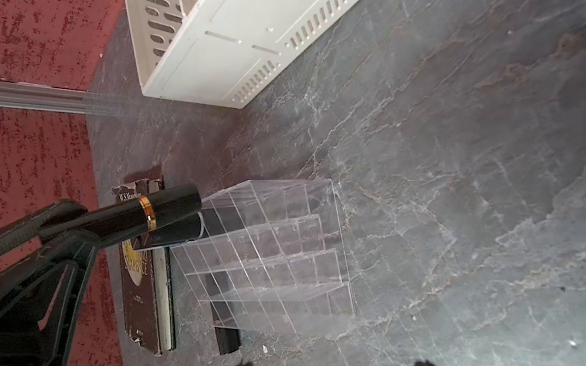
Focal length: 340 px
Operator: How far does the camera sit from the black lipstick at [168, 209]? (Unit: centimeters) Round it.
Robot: About 21 centimeters.
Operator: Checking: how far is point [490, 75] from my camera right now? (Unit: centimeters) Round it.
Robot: The depth is 17 centimeters.
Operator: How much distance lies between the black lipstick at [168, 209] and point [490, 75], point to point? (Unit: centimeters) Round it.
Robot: They're about 19 centimeters apart.
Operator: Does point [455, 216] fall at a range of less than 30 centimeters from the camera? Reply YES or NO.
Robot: YES
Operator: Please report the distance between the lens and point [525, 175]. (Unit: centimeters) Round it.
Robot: The depth is 16 centimeters.
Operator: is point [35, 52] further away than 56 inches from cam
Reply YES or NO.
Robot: NO
